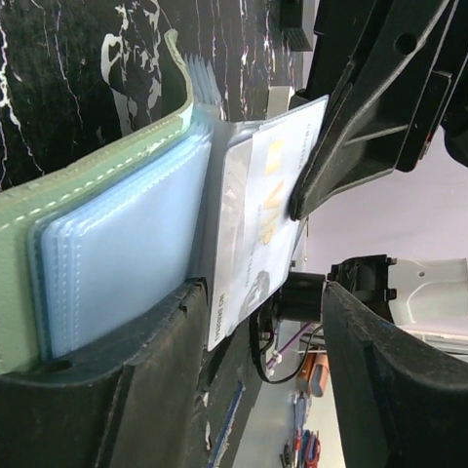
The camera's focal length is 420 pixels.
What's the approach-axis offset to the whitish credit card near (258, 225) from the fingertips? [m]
About 0.018 meters, forward only.
